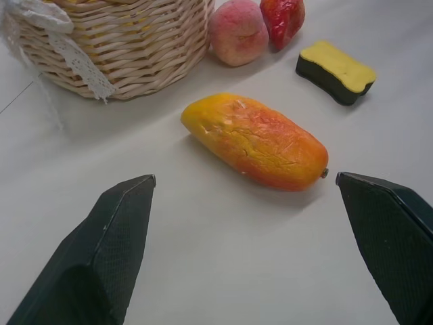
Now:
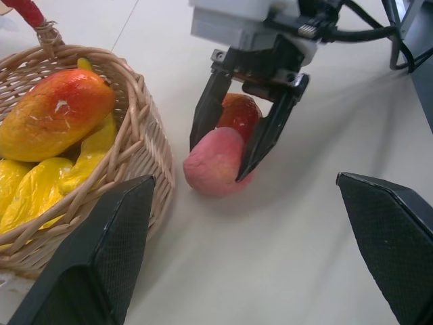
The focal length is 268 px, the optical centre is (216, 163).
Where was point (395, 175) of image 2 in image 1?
[412, 92]
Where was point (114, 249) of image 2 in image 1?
on the gripper
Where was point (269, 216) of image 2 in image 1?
[289, 91]
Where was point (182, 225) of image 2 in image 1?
[210, 81]
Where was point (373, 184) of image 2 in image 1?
on the gripper
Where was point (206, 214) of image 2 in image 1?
[233, 79]
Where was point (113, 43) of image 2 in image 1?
out of view
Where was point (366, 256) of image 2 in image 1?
on the gripper
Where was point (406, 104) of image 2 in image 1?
out of view
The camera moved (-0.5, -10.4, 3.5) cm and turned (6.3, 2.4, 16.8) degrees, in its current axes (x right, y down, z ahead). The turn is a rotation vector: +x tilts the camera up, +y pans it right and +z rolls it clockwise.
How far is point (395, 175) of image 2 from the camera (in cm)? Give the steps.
Match in image 1: (412, 92)
Lens distortion: too large to triangulate
Depth by eye ≈ 24.0 cm
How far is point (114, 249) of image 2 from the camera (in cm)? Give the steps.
Match in image 1: it moves with the camera, so can't triangulate
Depth by eye ≈ 6.5 cm
